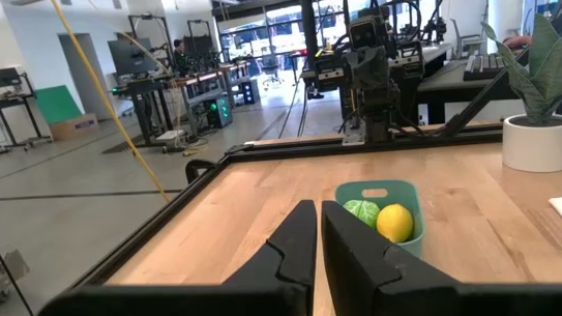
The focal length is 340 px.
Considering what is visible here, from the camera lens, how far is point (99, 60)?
17.999 feet

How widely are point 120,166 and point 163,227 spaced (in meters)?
4.275

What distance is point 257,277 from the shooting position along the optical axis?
0.060 meters

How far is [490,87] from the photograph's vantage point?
665 millimetres

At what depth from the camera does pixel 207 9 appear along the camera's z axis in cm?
560.0

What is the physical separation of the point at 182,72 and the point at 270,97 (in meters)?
1.438

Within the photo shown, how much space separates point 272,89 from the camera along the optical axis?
5458 mm

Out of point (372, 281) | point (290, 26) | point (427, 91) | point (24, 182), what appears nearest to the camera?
point (372, 281)

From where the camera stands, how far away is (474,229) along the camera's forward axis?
41.8 cm

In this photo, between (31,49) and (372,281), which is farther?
(31,49)

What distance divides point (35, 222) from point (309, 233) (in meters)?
3.798

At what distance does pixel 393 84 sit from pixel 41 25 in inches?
274.30

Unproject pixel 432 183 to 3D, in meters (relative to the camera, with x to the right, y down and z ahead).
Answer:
(0.255, 0.044, 0.557)

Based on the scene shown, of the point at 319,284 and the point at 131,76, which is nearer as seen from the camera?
the point at 319,284

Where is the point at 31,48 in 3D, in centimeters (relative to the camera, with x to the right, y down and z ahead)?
(-419.1, -184.4, 568.4)

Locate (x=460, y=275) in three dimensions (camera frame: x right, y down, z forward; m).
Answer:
(0.190, 0.124, 0.348)

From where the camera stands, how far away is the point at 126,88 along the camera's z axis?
4502mm

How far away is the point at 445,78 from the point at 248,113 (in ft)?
14.418

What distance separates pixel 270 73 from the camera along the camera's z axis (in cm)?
539.4

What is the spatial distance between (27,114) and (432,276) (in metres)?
7.355

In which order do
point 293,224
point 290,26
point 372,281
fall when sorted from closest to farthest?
point 372,281 < point 293,224 < point 290,26

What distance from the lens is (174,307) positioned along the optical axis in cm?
3.5

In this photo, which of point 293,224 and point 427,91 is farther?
point 427,91
